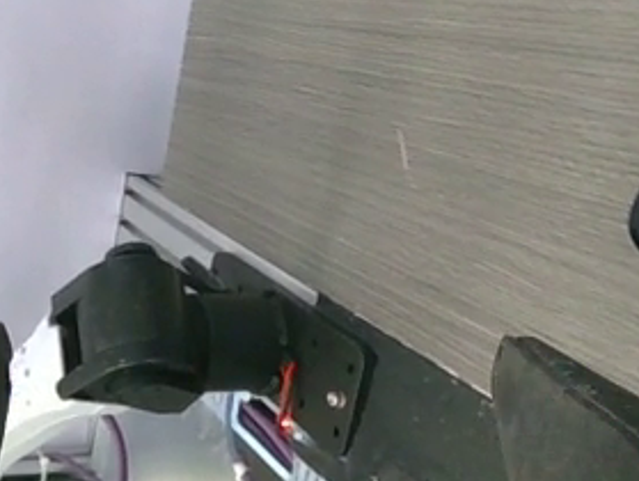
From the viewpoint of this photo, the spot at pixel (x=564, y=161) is 404 mm away.
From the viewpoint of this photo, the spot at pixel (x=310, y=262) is 570 mm away.
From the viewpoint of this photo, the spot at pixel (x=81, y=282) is 513 mm away.
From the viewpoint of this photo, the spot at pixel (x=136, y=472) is 786 mm away.
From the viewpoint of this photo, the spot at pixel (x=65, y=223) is 820 mm away.
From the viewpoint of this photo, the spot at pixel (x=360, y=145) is 531 mm away.
